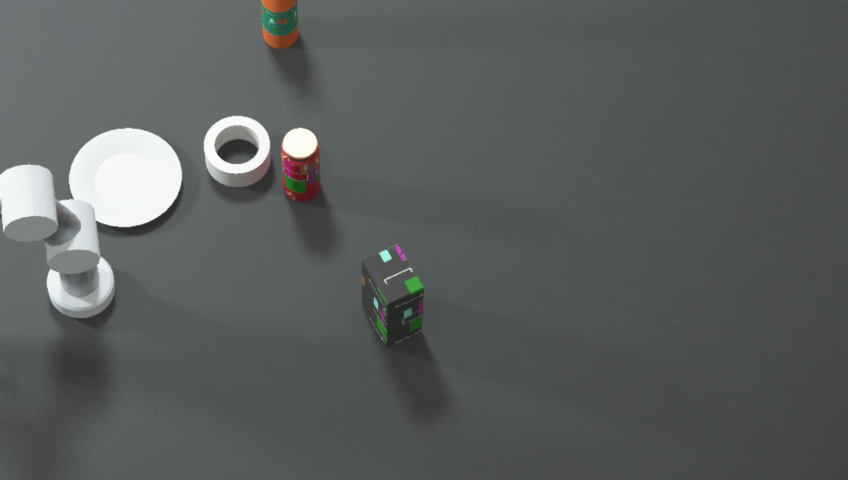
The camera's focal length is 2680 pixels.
Q: In this image, is the plate at (126, 176) narrower than 0.11 m? Write 1 for yes and 0 for no.
A: 0
Q: To pick up the jar at (301, 164), how wide is it across? Answer in a sentence.
A: Side to side, the width of the jar at (301, 164) is about 0.06 m.
Q: Before I do anything, I need to know how wide the roll of tape at (233, 132) is. Answer in a sentence.
A: Edge to edge, the roll of tape at (233, 132) spans 0.11 m.
Q: Give me the range from the camera to the plate at (126, 176). Answer in a sentence.
A: The distance between the lens and the plate at (126, 176) is 4.48 m.
